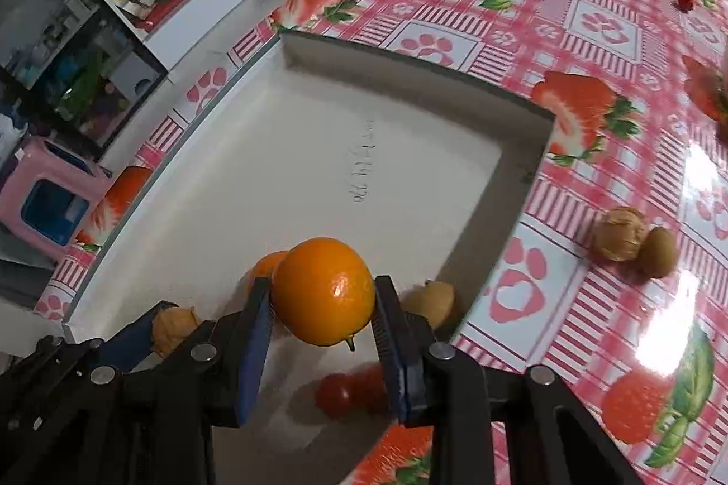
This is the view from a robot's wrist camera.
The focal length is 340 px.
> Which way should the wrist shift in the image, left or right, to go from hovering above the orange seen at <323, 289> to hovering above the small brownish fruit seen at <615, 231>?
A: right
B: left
A
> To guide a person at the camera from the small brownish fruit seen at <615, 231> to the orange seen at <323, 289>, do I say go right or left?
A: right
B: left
B
